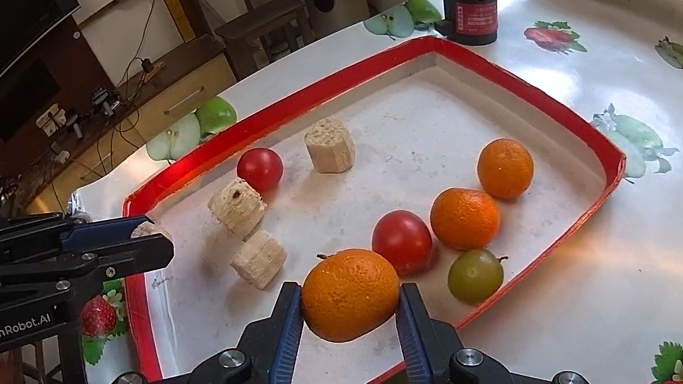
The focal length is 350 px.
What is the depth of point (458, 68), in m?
0.273
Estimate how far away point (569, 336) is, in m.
0.141
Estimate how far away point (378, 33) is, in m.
0.339
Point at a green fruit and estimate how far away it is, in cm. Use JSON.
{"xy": [478, 274], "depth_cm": 15.3}
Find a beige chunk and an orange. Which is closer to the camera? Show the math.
Beige chunk: at (330, 146), depth ≈ 21.7 cm
Orange: at (349, 294), depth ≈ 10.5 cm
Depths: 10.5 < 21.7
Closer to the camera: orange
